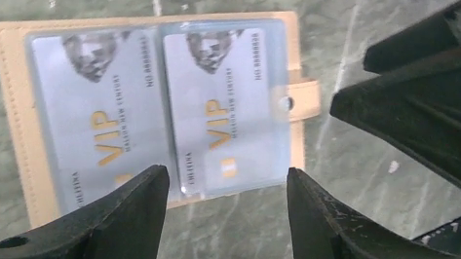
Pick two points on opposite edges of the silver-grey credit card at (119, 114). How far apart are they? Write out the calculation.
Real span ≈ 5.9 cm
Endpoints: (45, 125), (165, 108)
Apparent span = √((165 − 45)² + (125 − 108)²) = 121 px
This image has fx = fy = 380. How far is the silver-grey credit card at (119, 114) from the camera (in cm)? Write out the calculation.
Distance from the camera = focal length × real span / apparent span = 380 × 5.9 / 121 = 18.5 cm
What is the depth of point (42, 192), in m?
0.184
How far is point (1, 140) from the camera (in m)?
0.173
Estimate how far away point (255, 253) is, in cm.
25.2
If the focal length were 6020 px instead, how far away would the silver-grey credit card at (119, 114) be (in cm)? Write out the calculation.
Distance from the camera = focal length × real span / apparent span = 6020 × 5.9 / 121 = 293.5 cm
